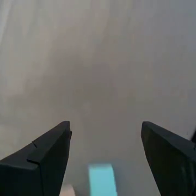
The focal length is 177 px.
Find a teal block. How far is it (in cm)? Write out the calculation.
Pixel: (101, 178)
Endpoints: (88, 181), (114, 179)
Span in the image = √((114 − 88)² + (181 − 179)²) = 26 px
Actual span ≈ 3.1 cm
Distance from the camera = focal length × actual span ÷ span in the image = 177 × 3.1 ÷ 26 = 21.1 cm
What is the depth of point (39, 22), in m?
0.174
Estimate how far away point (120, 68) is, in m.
0.193
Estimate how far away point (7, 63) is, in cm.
17.8
